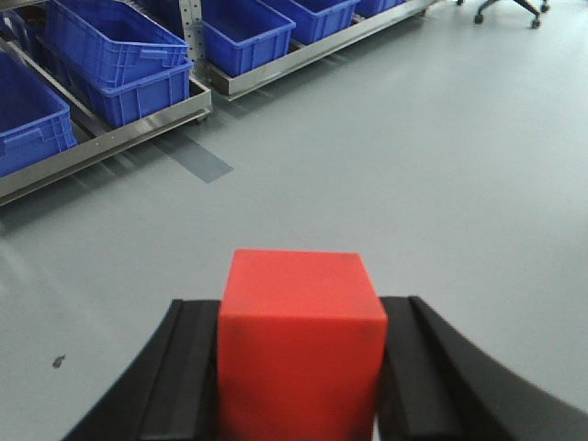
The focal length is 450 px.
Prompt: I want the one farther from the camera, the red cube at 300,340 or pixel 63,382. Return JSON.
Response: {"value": "pixel 63,382"}

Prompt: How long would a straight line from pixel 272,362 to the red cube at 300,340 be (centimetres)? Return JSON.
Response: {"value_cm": 0.9}

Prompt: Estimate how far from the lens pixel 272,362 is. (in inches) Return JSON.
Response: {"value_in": 4.0}

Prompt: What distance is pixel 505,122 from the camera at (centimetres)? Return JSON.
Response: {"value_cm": 199.8}

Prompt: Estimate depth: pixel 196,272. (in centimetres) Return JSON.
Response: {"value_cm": 140.9}

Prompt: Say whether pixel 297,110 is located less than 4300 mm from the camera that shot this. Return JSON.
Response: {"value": true}

